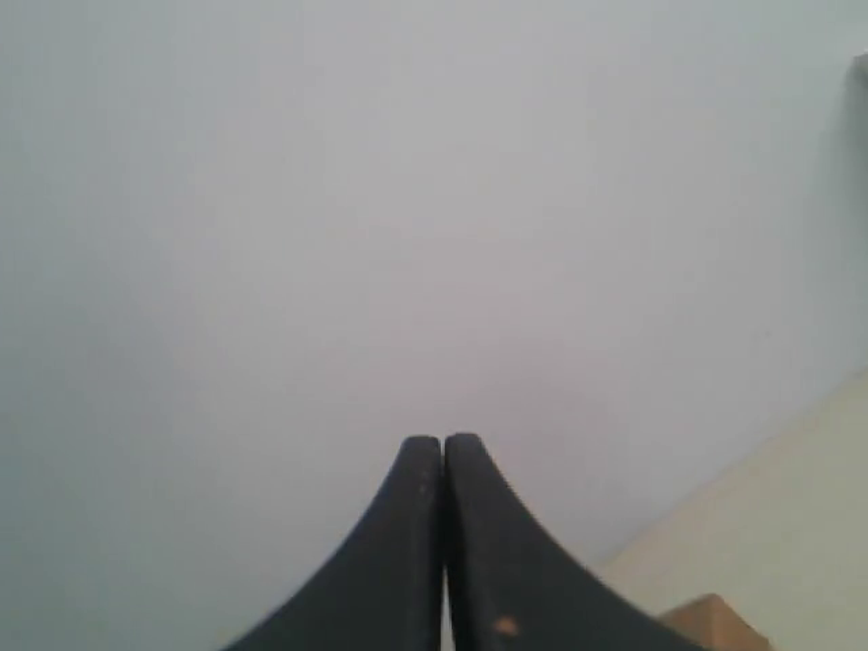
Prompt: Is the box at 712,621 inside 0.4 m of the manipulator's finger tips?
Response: Yes

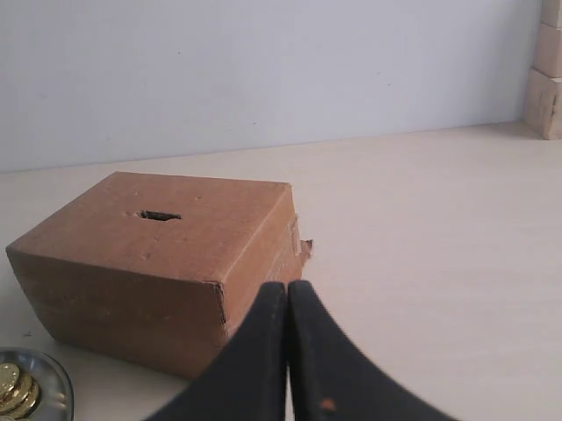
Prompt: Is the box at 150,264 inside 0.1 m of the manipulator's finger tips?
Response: No

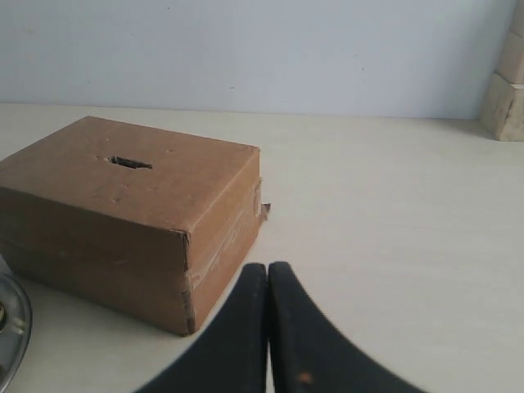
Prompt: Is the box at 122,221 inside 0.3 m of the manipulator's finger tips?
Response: Yes

